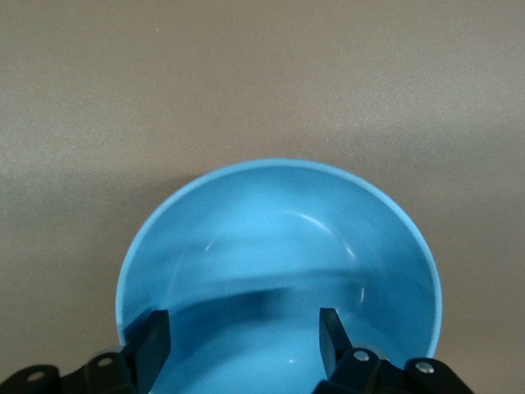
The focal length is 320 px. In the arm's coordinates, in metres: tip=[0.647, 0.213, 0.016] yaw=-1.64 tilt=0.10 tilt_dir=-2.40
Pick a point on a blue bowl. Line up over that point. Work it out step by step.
Blue bowl: at (263, 242)
Spot straight below the gripper: (244, 315)
Offset right in the image ≈ 0.010 m
Offset up in the image ≈ 0.040 m
Image right, in the arm's axes = (cos(yaw), sin(yaw)) = (cos(-1.64), sin(-1.64)) = (-0.069, -0.998)
Image up, in the arm's axes = (-sin(yaw), cos(yaw)) = (0.998, -0.069)
Move = offset right * image right + offset up * image up = 0.010 * (-0.069, -0.998) + 0.040 * (0.998, -0.069) = (0.039, -0.013) m
Target = tip + move = (0.647, 0.213) + (0.039, -0.013) = (0.686, 0.200) m
Distance to move = sqrt(0.039^2 + (-0.013)^2) = 0.041 m
Lined up before the move (within 0.02 m)? 0.041 >= 0.02, so no
